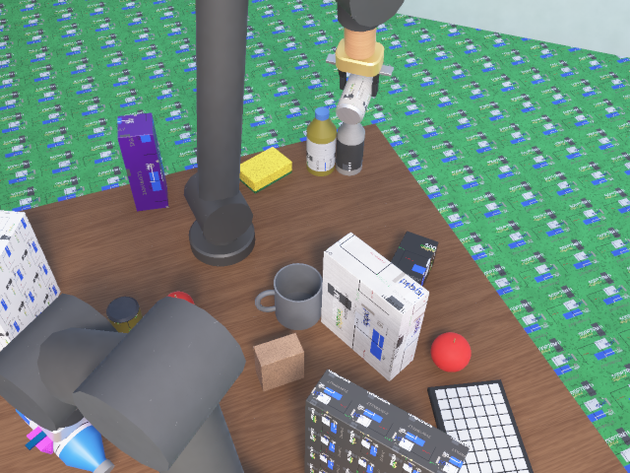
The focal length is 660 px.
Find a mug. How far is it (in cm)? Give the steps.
Pixel: (295, 289)
Opposite edges: (274, 278), (319, 317)
Apparent size = sqrt((319 - 274)**2 + (317 - 278)**2) = 60 px
Real size ~ 10.9 cm
Distance = focal length * real size / apparent size = 660 * 10.9 / 60 = 119.9 cm
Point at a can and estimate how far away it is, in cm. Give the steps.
Pixel: (354, 99)
Opposite edges: (342, 93), (367, 103)
Apparent size = sqrt((367 - 342)**2 + (103 - 93)**2) = 27 px
Real size ~ 4.8 cm
Distance = focal length * real size / apparent size = 660 * 4.8 / 27 = 117.3 cm
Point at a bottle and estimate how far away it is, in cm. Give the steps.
Pixel: (321, 144)
Opposite edges: (306, 141), (335, 141)
Apparent size = 335 - 306 = 29 px
Real size ~ 6.2 cm
Distance = focal length * real size / apparent size = 660 * 6.2 / 29 = 141.1 cm
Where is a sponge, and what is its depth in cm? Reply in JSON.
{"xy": [265, 169], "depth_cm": 145.3}
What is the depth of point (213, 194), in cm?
120.1
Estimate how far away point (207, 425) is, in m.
0.63
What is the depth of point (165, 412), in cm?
55.3
